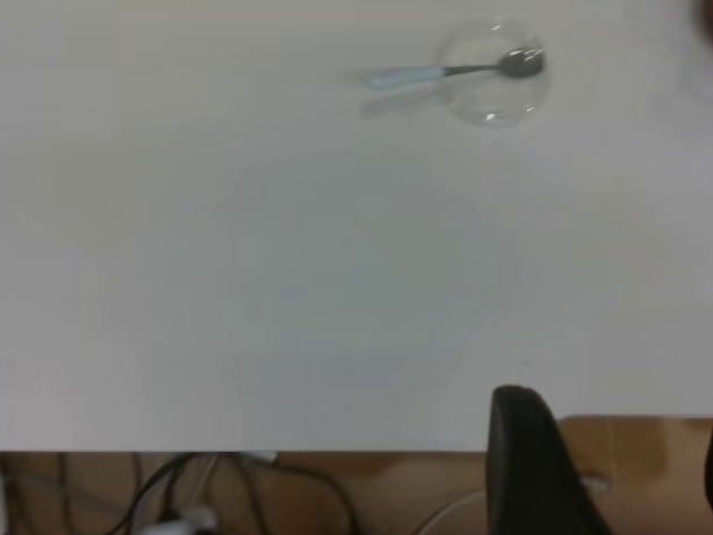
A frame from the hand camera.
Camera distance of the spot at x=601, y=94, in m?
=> 0.53 m
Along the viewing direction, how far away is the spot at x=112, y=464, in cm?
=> 126 cm
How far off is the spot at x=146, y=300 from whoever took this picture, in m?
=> 0.50 m
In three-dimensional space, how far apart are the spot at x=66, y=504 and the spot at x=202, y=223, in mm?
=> 950 mm
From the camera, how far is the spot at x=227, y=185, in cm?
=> 52 cm
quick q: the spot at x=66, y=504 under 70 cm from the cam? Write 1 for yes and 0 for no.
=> 0
